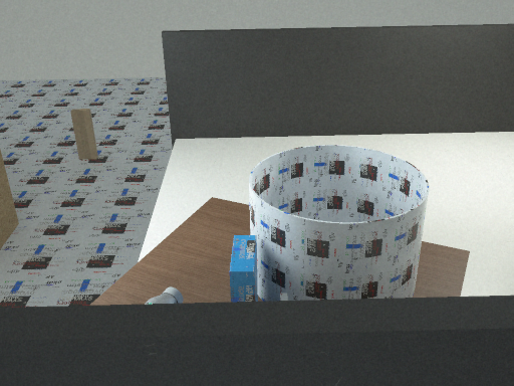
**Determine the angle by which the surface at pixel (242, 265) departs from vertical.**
90 degrees

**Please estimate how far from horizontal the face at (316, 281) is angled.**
90 degrees

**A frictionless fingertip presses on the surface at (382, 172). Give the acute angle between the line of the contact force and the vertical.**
90 degrees

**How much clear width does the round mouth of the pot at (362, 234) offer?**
24.4 cm

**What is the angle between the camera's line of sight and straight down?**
63 degrees

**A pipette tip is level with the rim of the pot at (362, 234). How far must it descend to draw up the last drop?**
15.8 cm

